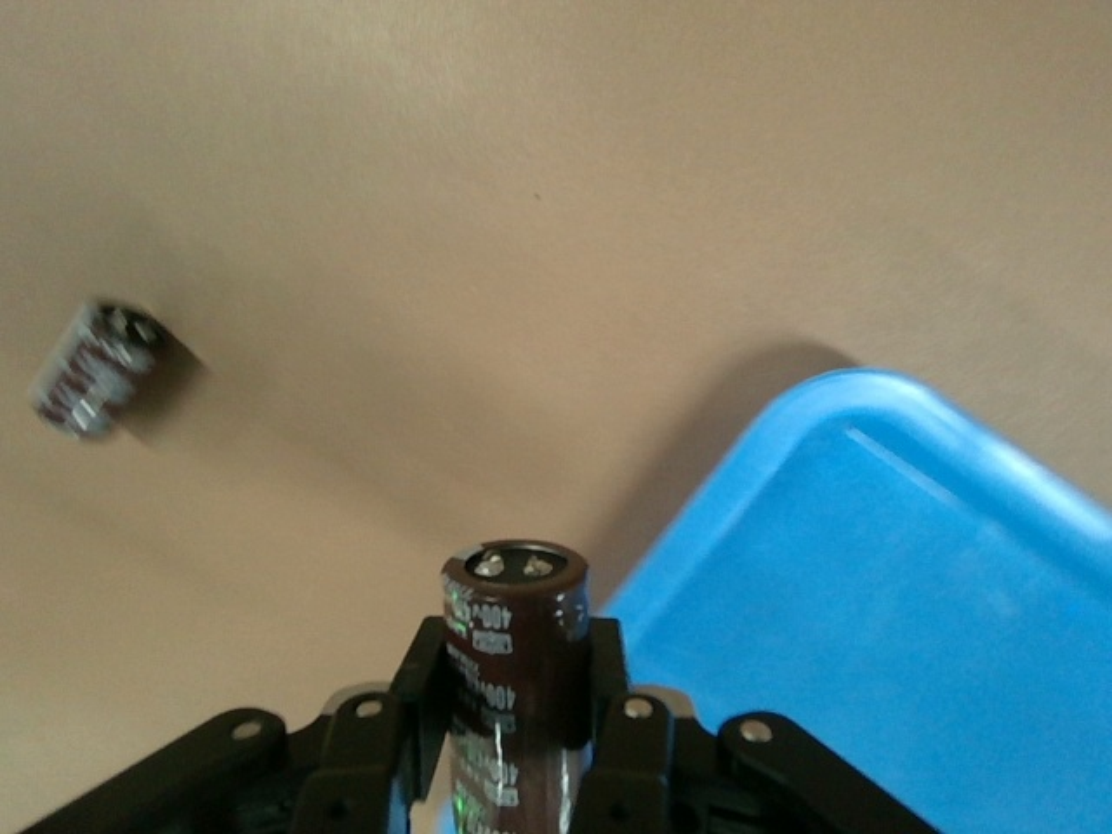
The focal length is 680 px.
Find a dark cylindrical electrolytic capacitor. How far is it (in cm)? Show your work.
Location: (113, 343)
Edges: (59, 430), (135, 309)
Size in the image = sqrt((135 - 59)**2 + (430 - 309)**2) = 143 px
Real size ~ 5.2 cm
Distance = focal length * real size / size in the image = 680 * 5.2 / 143 = 24.7 cm
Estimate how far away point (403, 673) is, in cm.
13.3
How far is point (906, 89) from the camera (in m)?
0.212
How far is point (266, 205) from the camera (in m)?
0.246
